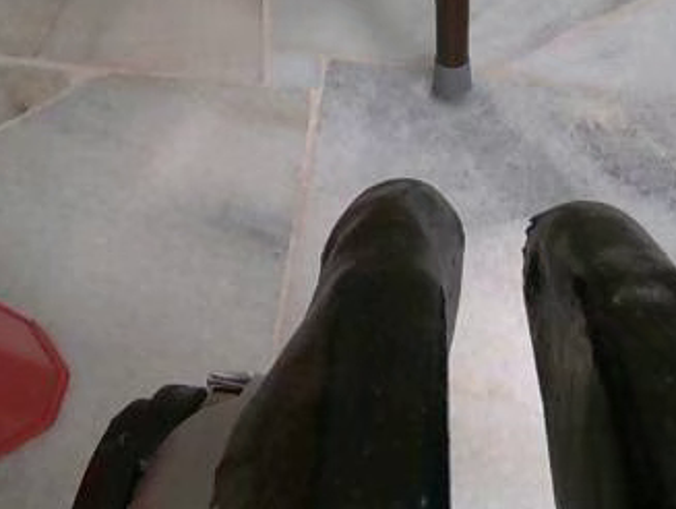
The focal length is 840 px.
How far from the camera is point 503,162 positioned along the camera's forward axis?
578 millimetres

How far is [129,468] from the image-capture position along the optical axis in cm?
20.8

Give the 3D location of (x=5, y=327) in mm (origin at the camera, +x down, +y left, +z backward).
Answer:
(40, 184, -494)

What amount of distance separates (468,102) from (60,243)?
11.48 inches

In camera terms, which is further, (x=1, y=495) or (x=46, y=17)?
(x=46, y=17)

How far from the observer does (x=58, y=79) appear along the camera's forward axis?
0.605 metres

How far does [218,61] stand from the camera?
23.84 inches

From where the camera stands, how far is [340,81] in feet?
1.962

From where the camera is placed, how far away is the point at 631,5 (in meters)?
0.615

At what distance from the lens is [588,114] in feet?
1.928

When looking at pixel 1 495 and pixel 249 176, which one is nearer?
pixel 1 495

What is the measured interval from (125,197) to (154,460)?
0.395 metres

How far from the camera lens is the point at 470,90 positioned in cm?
59.6

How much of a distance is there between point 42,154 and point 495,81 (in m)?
0.318

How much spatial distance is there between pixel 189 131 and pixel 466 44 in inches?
7.86

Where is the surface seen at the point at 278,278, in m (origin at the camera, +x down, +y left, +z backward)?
(0.015, 0.038, -0.556)

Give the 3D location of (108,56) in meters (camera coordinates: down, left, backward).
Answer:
(-0.141, 0.162, -0.610)

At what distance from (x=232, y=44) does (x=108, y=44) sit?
8.7 centimetres

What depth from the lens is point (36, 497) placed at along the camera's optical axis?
0.517 meters

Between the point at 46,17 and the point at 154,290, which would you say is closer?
the point at 154,290

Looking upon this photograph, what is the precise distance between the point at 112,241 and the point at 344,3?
238mm
